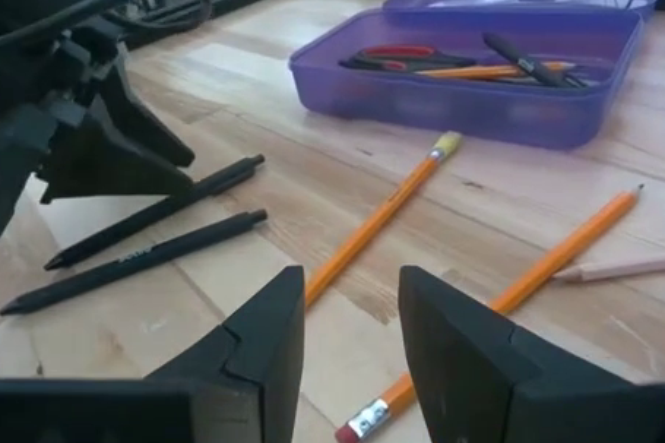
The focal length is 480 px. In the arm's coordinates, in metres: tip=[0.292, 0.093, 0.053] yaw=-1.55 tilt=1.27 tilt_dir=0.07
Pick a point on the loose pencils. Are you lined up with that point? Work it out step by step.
Loose pencils: at (383, 217)
Spot straight below the gripper: (377, 438)
Error right in the picture ~ 0.015 m
Error up in the picture ~ 0.113 m
Picture right, in the arm's axes = (cos(yaw), sin(yaw)) = (cos(-1.55), sin(-1.55)) = (0.021, -1.000)
Picture up, in the arm's axes = (-sin(yaw), cos(yaw)) = (1.000, 0.021)
Move = error right * picture right + error up * picture up = 0.015 * (0.021, -1.000) + 0.113 * (1.000, 0.021) = (0.113, -0.013) m
Goal = tip + move = (0.292, 0.093) + (0.113, -0.013) = (0.405, 0.080) m
Distance to move = sqrt(0.113**2 + (-0.013)**2) = 0.114 m
Lined up (within 0.02 m)? 0.114 >= 0.02, so no
